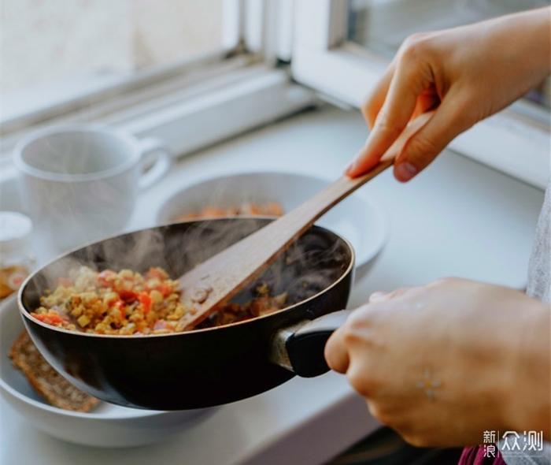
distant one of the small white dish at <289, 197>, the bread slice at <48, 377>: small white dish
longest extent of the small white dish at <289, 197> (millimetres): 178
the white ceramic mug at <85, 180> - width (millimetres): 91
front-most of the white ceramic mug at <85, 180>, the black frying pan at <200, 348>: black frying pan
